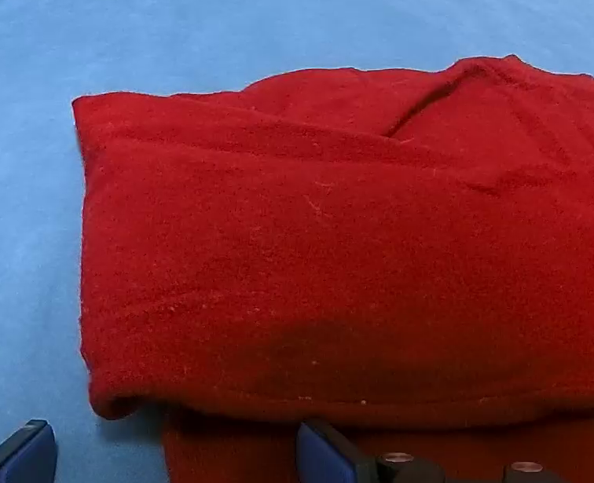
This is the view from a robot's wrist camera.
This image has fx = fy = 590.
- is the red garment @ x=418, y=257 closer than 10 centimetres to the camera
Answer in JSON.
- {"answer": false}
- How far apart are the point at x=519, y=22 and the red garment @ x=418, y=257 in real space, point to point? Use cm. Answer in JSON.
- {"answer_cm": 32.7}
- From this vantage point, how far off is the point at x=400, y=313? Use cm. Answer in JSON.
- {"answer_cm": 15.7}
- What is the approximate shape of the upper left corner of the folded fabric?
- A slightly rounded, pointed corner
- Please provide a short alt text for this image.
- Folded red fabric rests on a blue surface, with parts of a dark gripper visible at the bottom edge.
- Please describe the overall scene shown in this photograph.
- A piece of red fabric, folded over on itself, lies on a plain light blue surface. Some creases and small bits of lint are visible on the fabric, and a shadow darkens its lower portion. Parts of a dark gripper appear along the bottom edge of the image.
